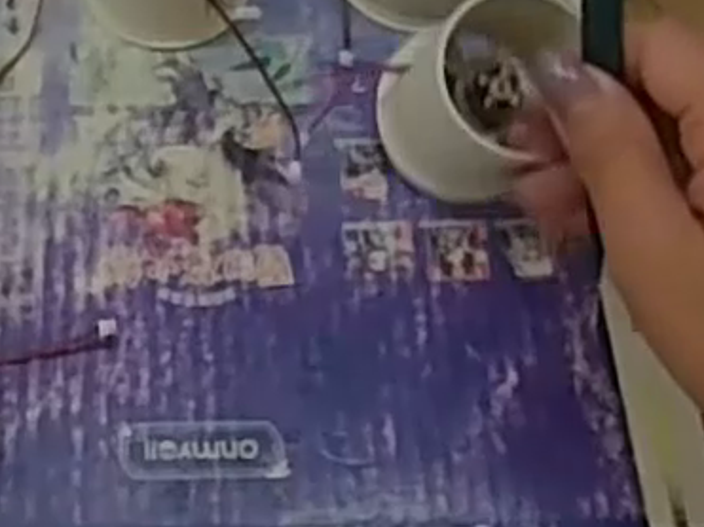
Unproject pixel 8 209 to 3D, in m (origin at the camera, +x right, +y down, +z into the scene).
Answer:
(-0.108, -0.017, 0.377)

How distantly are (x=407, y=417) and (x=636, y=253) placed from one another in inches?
3.72

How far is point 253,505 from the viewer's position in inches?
13.67

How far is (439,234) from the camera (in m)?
0.393

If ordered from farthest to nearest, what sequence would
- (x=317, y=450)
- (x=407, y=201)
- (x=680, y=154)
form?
1. (x=407, y=201)
2. (x=317, y=450)
3. (x=680, y=154)

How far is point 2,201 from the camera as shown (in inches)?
14.90

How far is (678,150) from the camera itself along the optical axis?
0.311 m

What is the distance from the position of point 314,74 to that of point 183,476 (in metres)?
0.144

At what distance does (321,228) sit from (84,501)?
0.112m

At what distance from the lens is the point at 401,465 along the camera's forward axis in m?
0.358

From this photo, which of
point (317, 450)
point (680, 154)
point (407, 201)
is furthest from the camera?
point (407, 201)

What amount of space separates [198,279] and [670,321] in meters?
0.142

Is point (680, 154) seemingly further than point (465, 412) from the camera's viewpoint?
No

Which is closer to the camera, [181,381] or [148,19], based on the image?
[181,381]

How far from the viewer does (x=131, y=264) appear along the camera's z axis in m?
0.373

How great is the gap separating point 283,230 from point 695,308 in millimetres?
137

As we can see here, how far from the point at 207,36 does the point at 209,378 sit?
124mm

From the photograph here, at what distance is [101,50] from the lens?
407 millimetres

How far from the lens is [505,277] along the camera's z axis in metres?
0.389

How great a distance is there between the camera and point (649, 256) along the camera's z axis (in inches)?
11.77

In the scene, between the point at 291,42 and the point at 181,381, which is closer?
the point at 181,381

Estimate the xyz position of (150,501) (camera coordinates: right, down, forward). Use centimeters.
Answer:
(-5.6, 6.6, 34.4)

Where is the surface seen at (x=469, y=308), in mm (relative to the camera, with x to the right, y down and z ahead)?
(35, 13, 383)
